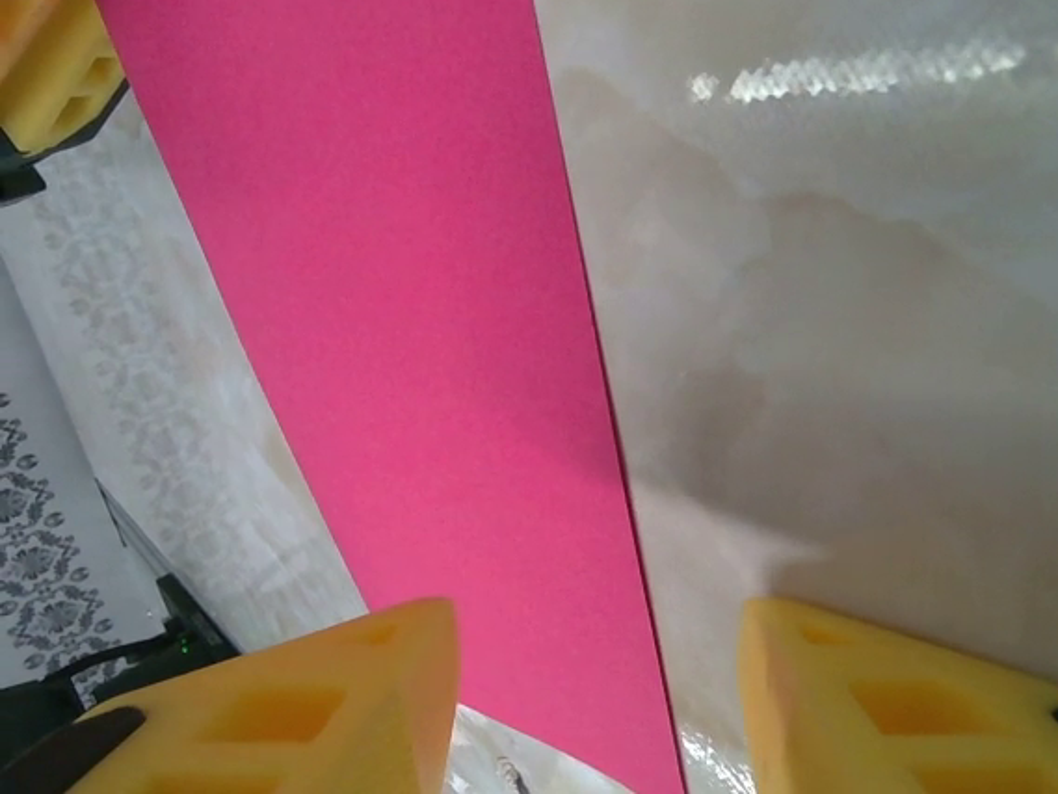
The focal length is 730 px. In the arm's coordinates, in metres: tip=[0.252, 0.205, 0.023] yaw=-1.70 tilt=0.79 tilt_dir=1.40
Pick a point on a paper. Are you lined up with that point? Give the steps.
Paper: at (409, 311)
Spot straight below the gripper: (675, 575)
Error right in the picture ≈ -0.059 m
Error up in the picture ≈ 0.025 m
Picture right, in the arm's axes = (cos(yaw), sin(yaw)) = (cos(-1.70), sin(-1.70)) = (-0.129, -0.992)
Picture up, in the arm's axes = (-sin(yaw), cos(yaw)) = (0.992, -0.129)
Move = error right × picture right + error up × picture up = -0.059 × (-0.129, -0.992) + 0.025 × (0.992, -0.129) = (0.032, 0.055) m
Target = tip + move = (0.252, 0.205) + (0.032, 0.055) = (0.284, 0.260) m
Length of the move = √(0.032² + 0.055²) = 0.064 m
Lined up (within 0.02 m)? 0.064 ≥ 0.02, so no
